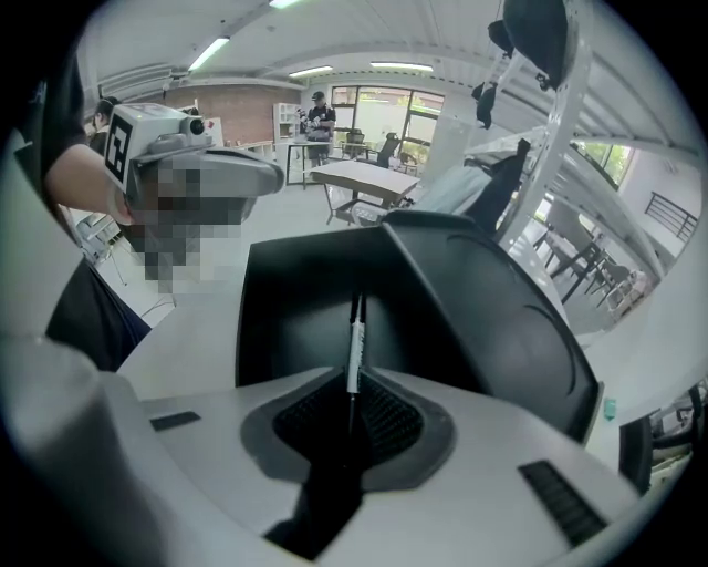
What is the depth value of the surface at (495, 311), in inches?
Approx. 4.0 in
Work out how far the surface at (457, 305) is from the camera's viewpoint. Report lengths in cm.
Approx. 10.3 cm
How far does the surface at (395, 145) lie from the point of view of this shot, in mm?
Approx. 2496 mm
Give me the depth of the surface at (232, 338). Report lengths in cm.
Approx. 13.7 cm
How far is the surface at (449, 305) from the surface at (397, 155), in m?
Approx. 4.818 m
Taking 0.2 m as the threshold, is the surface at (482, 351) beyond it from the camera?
No
